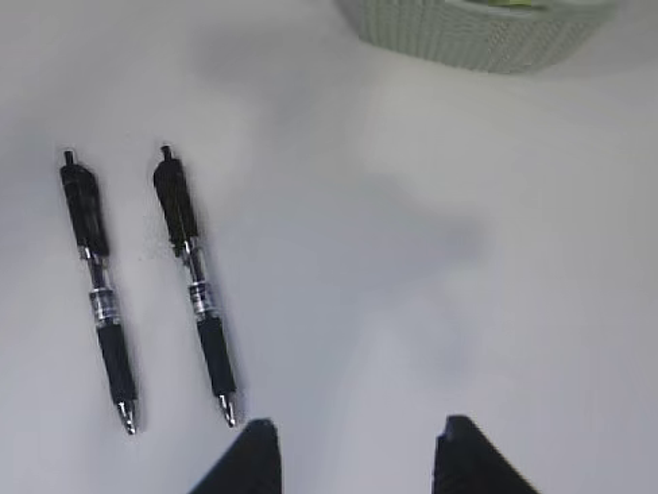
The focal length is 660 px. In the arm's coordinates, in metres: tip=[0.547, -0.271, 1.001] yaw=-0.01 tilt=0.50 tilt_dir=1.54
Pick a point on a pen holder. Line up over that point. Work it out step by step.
Pen holder: pixel (503, 37)
Where the gripper would land: (342, 377)
Offset right in the picture ≈ 0.074 m
Offset up in the picture ≈ 0.159 m
Picture right, in the arm's axes = (cos(yaw), sin(yaw)) = (cos(-0.01), sin(-0.01)) = (1.000, -0.010)
Picture up, in the arm's axes = (-sin(yaw), cos(yaw)) = (0.010, 1.000)
Move = offset right * picture right + offset up * picture up = 0.074 * (1.000, -0.010) + 0.159 * (0.010, 1.000) = (0.076, 0.158) m
New position = tip + move = (0.547, -0.271) + (0.076, 0.158) = (0.623, -0.113) m
Distance to move = sqrt(0.076^2 + 0.158^2) = 0.175 m
Lined up before moving (within 0.02 m)? 0.175 >= 0.02, so no
